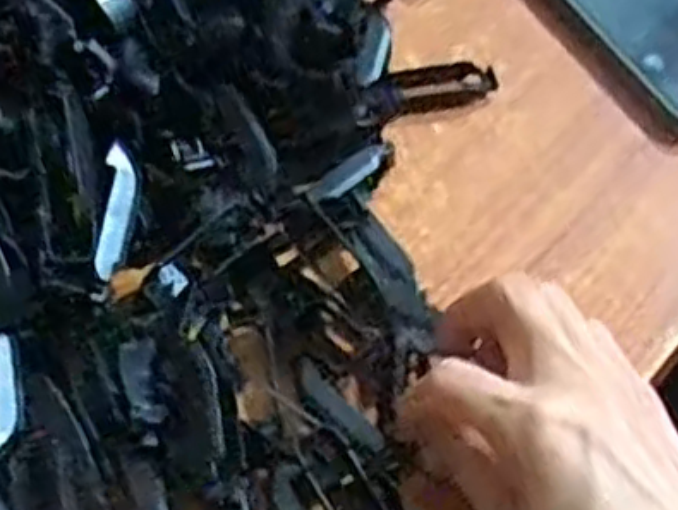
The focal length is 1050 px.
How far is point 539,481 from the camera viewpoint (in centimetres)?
29.7

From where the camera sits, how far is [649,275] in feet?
1.336

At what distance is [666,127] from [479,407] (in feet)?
0.644

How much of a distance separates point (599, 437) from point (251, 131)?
18.7 centimetres

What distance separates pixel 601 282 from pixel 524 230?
0.038 m

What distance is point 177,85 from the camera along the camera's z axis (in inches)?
16.22

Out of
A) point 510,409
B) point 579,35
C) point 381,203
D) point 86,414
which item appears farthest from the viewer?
point 579,35

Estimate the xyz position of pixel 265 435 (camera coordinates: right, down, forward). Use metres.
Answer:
(-0.025, 0.062, 0.359)

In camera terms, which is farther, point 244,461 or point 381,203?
point 381,203

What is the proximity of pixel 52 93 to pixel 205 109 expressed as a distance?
2.13 inches

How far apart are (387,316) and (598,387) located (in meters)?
0.097

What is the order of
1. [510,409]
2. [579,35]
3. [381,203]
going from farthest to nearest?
[579,35] → [381,203] → [510,409]

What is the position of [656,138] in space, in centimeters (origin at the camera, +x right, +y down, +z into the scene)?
(13.5, -5.0, 44.5)

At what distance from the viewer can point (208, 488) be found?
0.351 m

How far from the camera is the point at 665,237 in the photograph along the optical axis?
0.417 m

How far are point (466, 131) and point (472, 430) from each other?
17.7 centimetres

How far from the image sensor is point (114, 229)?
1.222 feet

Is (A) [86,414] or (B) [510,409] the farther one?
(A) [86,414]

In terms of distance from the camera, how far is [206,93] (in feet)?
1.357

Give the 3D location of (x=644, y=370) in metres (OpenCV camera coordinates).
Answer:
(0.115, 0.043, 0.383)

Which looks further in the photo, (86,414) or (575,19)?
(575,19)

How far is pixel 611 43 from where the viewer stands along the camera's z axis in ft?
1.560

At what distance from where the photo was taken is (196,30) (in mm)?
425
